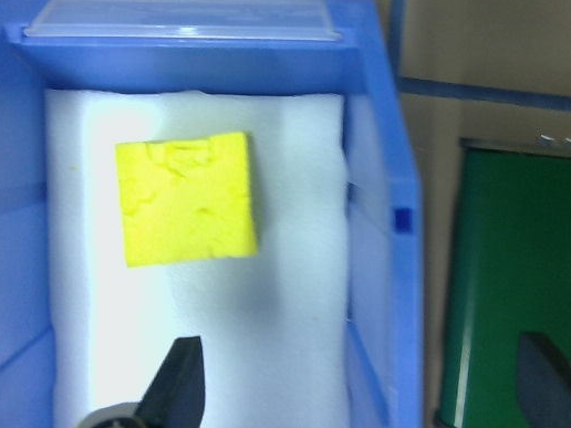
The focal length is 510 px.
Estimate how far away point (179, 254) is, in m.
0.237
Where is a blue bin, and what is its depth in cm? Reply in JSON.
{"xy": [9, 62], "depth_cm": 25.4}
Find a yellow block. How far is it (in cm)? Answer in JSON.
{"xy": [184, 189], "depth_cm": 23.6}
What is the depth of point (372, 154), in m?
0.226
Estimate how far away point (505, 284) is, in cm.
27.0
